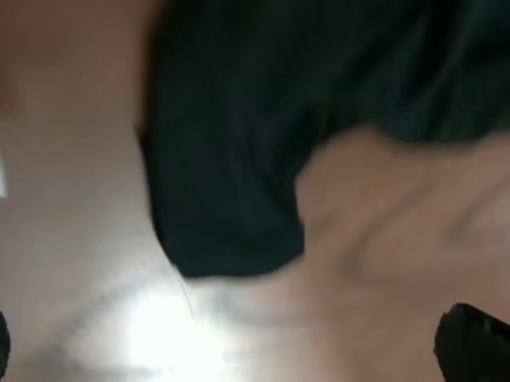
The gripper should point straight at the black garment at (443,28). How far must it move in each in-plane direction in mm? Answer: right: 150, up: 22
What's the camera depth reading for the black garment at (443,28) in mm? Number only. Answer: 310
